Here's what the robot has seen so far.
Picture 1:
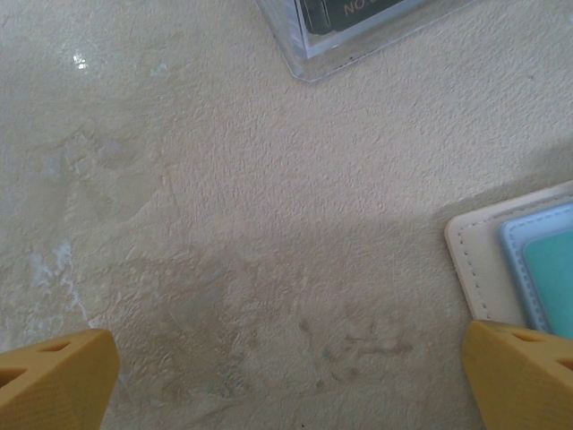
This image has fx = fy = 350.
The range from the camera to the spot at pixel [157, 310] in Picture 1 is 10.2 centimeters.
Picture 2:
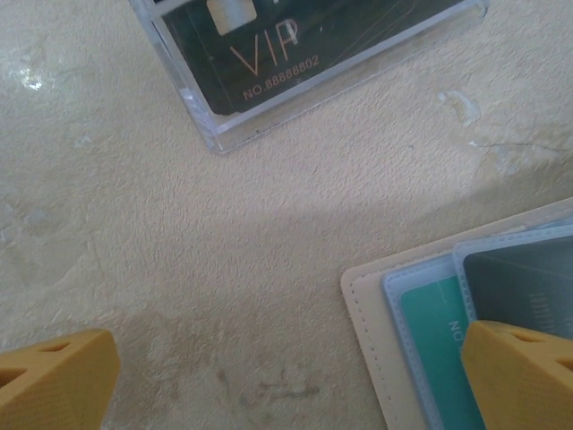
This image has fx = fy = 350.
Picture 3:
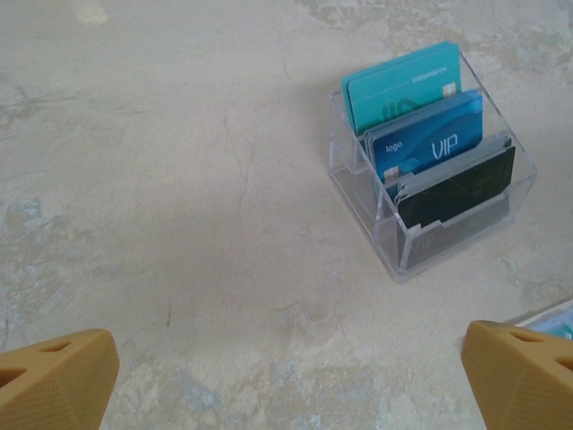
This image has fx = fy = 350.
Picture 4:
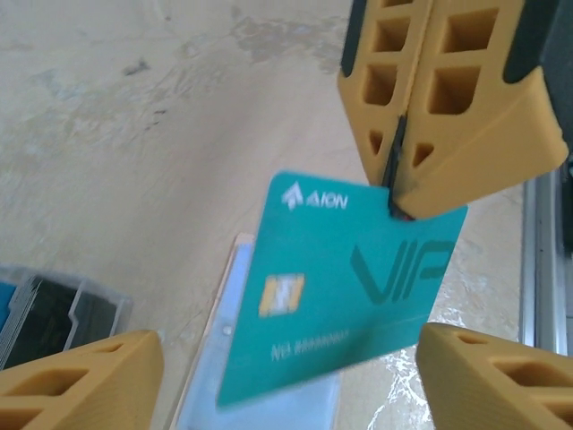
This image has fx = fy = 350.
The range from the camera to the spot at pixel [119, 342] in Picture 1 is 10.2 centimeters.
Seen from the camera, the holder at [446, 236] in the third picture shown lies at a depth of 22.3 centimeters.
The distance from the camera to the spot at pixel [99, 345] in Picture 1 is 8.7 centimeters.
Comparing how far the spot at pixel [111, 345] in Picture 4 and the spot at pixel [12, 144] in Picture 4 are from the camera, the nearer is the spot at pixel [111, 345] in Picture 4.
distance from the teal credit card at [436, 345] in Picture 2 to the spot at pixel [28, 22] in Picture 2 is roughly 17.0 centimeters
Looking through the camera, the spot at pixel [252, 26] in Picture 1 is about 10.5 centimeters away.
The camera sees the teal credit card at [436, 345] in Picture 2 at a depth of 10.3 centimeters.
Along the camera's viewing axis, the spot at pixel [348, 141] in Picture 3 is 22.5 centimeters out.
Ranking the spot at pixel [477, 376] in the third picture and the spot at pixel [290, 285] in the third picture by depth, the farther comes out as the spot at pixel [290, 285] in the third picture.
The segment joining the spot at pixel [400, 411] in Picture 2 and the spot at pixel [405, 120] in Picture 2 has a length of 9.2 centimeters.
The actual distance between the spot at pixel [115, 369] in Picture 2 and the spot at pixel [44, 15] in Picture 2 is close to 11.9 centimeters.
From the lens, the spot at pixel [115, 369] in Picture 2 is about 9.5 centimeters away.
